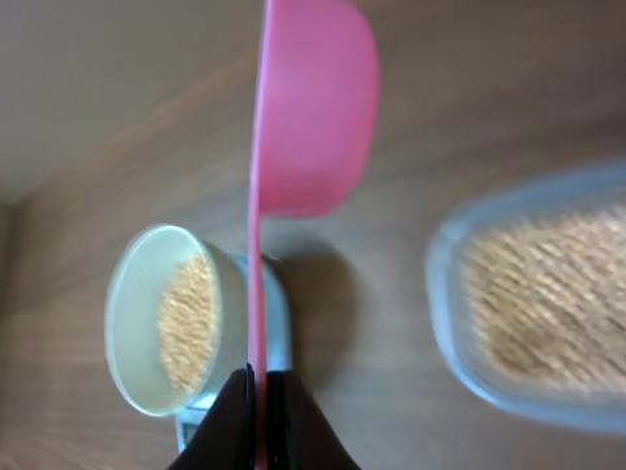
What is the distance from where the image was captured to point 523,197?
0.789 feet

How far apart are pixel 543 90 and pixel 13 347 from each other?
3.202 feet

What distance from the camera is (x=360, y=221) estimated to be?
38.0 centimetres

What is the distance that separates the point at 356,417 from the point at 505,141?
9.50 inches

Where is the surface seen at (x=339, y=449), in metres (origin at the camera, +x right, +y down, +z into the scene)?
(0.004, 0.031, 0.061)

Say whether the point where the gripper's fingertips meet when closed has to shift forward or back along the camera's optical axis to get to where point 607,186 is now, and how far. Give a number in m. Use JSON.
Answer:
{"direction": "forward", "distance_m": 0.127}

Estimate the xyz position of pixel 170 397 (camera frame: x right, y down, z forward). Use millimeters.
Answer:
(-132, 151, 379)

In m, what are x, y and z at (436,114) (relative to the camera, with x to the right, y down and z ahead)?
(0.099, -0.098, 0.356)

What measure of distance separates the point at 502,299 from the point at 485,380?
2.22 inches

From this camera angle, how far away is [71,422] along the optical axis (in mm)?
618

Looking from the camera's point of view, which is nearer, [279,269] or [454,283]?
[454,283]

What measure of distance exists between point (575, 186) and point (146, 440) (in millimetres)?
516

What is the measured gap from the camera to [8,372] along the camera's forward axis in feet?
2.63

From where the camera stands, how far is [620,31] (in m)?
0.29

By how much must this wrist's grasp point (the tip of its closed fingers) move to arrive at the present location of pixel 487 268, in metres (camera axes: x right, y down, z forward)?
(0.118, -0.014, 0.180)

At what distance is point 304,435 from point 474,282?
0.23m

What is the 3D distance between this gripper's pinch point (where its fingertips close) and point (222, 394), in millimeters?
19

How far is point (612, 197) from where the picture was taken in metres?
0.23

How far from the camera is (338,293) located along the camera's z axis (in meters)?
0.38

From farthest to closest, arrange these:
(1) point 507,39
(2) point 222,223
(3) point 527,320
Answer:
1. (2) point 222,223
2. (1) point 507,39
3. (3) point 527,320

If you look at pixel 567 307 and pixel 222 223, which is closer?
pixel 567 307

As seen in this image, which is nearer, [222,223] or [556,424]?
[556,424]

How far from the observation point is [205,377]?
1.048ft

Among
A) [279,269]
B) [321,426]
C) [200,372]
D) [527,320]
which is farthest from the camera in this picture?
[279,269]

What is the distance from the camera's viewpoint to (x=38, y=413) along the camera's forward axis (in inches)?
27.16

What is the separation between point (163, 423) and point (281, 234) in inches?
10.83

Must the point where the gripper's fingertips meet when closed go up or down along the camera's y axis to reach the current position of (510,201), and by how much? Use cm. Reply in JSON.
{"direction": "up", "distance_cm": 5.3}
